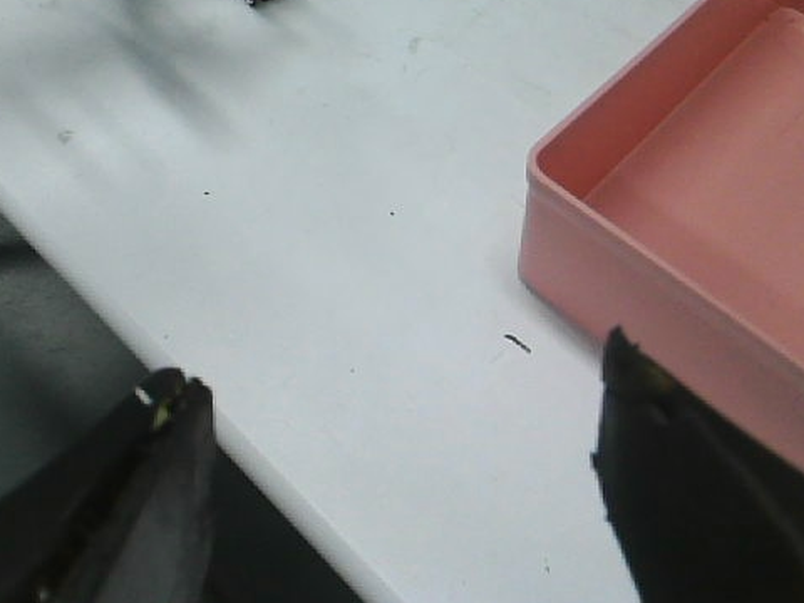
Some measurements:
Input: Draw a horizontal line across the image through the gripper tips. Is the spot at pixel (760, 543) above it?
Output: no
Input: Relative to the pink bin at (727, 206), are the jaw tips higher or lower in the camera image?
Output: lower
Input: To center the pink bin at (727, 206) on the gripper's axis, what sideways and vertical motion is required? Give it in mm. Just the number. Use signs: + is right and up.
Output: [191, -101]
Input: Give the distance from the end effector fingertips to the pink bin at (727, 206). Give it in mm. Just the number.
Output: 408
